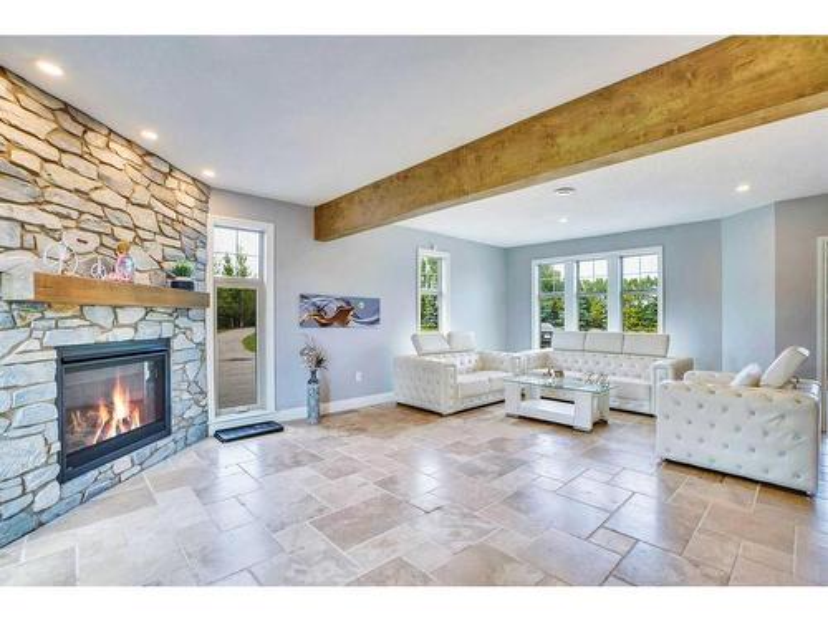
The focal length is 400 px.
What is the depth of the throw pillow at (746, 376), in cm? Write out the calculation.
Edge pixels: (733, 376), (761, 376)
Real span: about 22.3 cm
Span in pixels = 761 - 733 = 28 px
Depth = focal length * real span / span in pixels = 400 * 22.3 / 28 = 318.6 cm
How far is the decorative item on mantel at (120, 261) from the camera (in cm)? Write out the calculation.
Edge pixels: (128, 241), (119, 281)
Real span: about 31.4 cm
Span in pixels = sqrt((128 - 119)^2 + (281 - 241)^2) = 41 px
Depth = focal length * real span / span in pixels = 400 * 31.4 / 41 = 306.3 cm
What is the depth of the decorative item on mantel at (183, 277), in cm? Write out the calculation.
Edge pixels: (182, 261), (182, 289)
Real span: about 26.5 cm
Span in pixels = 289 - 261 = 28 px
Depth = focal length * real span / span in pixels = 400 * 26.5 / 28 = 378.6 cm
